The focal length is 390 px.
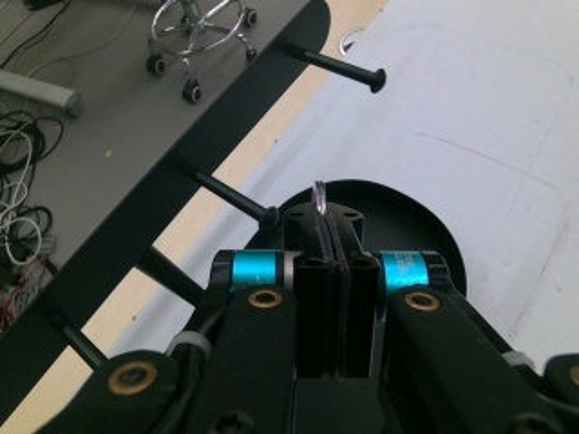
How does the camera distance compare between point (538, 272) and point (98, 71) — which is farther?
point (98, 71)

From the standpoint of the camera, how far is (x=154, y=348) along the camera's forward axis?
0.306m

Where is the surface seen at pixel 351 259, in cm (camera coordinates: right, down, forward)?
(1.4, 0.9, 8.7)

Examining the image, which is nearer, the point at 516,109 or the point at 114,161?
the point at 516,109

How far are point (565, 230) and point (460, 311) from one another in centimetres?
29.3

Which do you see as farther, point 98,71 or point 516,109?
point 98,71

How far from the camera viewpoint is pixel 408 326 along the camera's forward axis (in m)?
0.066

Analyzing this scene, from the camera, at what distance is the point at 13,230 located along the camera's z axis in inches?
48.19

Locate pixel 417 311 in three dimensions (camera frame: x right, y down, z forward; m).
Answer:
(0.022, 0.017, 0.069)

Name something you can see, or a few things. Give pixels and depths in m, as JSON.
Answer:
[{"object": "flat black bar", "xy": [123, 225], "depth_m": 0.133}]

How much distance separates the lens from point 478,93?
0.366m

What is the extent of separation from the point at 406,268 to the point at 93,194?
1.322 m

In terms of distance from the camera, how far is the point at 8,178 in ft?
4.290

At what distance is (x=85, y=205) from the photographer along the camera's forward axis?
4.007 ft

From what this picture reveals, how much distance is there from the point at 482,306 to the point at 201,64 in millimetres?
1350

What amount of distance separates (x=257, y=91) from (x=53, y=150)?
4.710ft

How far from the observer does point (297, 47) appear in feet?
0.529

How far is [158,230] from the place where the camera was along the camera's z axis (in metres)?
0.145
